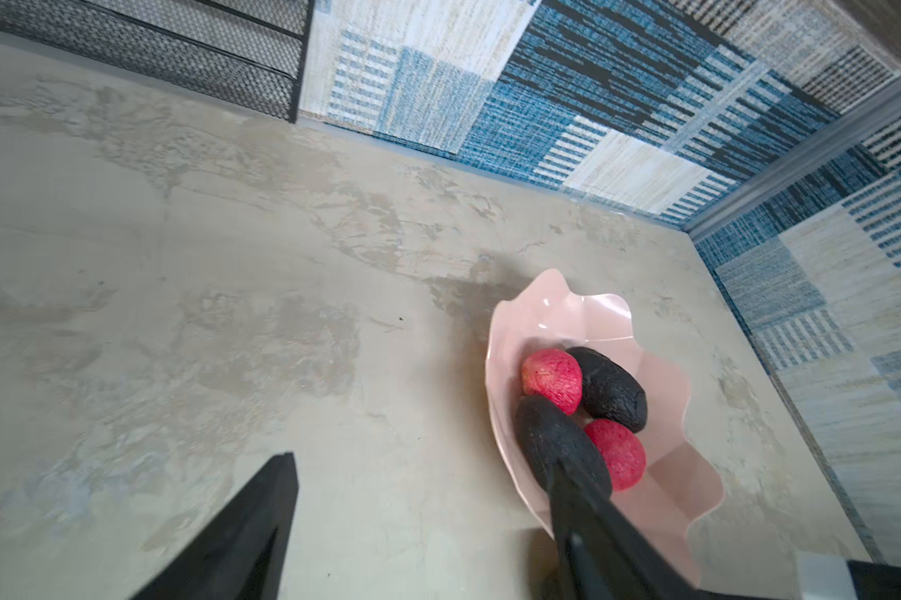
Prompt: How far away along the pointing direction is the pale pink fruit bowl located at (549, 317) from the gripper fingertips?
Response: ~26.5 cm.

Prompt: Work out how far left or right the pale pink fruit bowl is from the claw.
Response: Right 14.6 cm.

